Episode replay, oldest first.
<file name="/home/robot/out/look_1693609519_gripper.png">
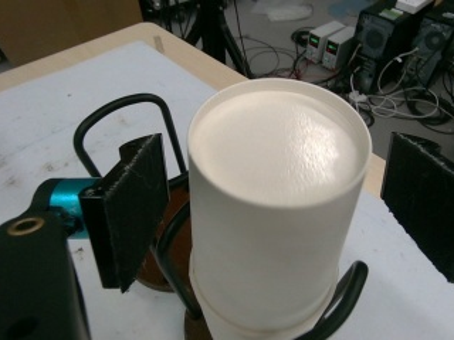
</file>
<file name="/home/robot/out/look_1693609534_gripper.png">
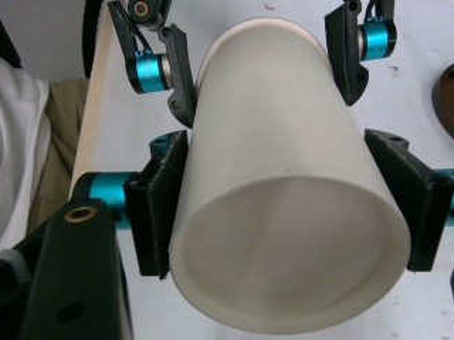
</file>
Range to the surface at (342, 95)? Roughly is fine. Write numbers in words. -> One hundred thirty-three millimetres
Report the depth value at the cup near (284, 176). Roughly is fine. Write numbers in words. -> Sixty-four millimetres
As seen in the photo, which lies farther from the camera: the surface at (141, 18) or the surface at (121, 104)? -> The surface at (121, 104)
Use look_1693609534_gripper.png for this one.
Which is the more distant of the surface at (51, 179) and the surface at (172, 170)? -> The surface at (51, 179)
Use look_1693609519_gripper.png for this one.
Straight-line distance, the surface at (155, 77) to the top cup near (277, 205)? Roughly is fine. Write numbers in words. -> Four hundred thirty-three millimetres
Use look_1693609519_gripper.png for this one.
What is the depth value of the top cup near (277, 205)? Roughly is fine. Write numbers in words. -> Seventy-two millimetres
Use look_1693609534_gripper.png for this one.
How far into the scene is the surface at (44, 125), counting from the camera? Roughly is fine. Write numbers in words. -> Three hundred six millimetres
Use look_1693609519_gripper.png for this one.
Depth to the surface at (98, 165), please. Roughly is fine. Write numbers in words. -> Three hundred fifty-five millimetres
